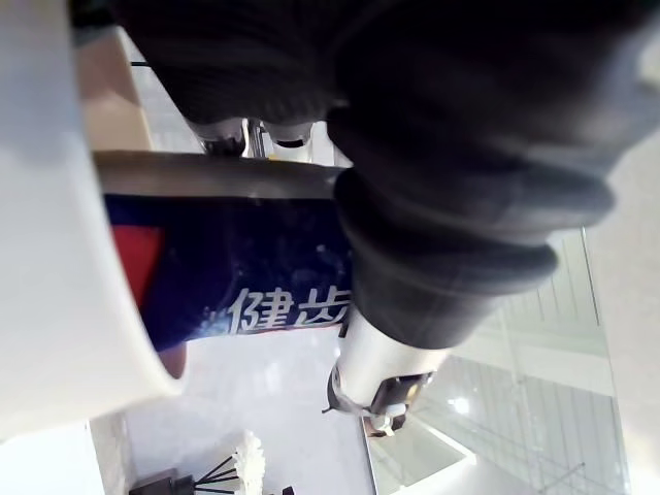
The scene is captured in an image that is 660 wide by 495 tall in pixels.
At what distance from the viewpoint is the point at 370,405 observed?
0.387 ft

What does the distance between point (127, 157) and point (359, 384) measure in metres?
0.10

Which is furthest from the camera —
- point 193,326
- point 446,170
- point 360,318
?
point 360,318

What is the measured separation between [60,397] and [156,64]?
6.7cm

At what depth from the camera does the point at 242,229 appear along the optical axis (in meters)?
0.07

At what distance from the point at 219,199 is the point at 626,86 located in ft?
0.26

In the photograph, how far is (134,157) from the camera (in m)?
0.08

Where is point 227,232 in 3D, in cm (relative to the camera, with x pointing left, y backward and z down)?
(2.6, -7.3, -0.6)

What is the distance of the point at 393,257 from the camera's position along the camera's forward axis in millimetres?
71

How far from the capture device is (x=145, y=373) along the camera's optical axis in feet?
0.21

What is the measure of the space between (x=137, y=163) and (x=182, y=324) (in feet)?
0.15

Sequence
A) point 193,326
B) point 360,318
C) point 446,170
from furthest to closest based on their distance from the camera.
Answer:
point 360,318
point 193,326
point 446,170

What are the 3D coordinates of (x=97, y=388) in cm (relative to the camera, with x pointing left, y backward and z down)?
(4.7, -6.1, 2.5)

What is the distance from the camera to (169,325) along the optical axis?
67mm

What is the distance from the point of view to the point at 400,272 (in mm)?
74

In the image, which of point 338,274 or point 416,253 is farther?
point 338,274

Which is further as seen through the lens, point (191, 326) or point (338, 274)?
point (338, 274)

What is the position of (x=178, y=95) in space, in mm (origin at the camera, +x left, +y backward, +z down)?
(37, -72, -38)

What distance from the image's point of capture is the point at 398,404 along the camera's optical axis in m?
0.12

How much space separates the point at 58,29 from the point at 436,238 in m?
0.06

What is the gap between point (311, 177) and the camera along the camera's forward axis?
0.10 m

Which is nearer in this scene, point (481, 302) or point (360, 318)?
point (481, 302)
